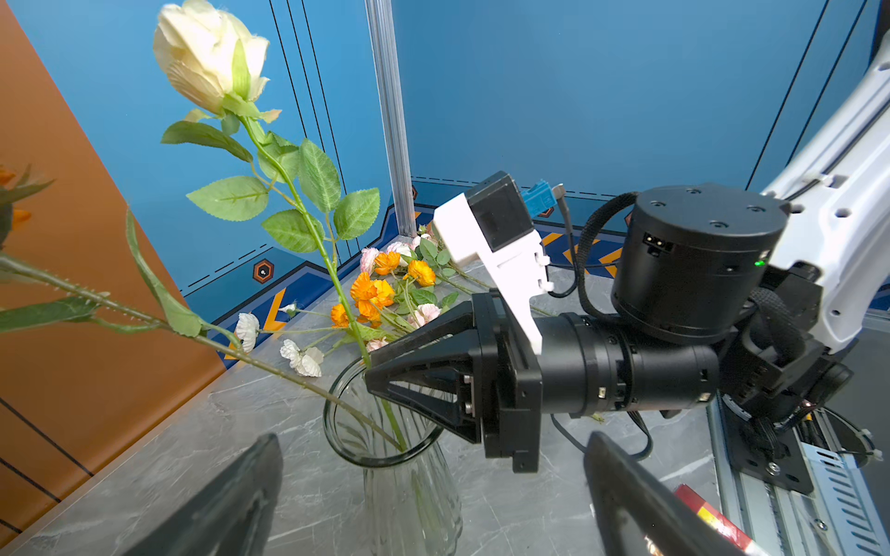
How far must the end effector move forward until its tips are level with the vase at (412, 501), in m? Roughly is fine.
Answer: 0.09 m more.
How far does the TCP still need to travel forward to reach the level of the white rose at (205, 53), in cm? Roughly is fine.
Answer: The white rose at (205, 53) is 19 cm ahead.
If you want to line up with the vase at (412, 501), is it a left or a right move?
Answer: For the vase at (412, 501), it's left.
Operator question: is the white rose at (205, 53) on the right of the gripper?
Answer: No.
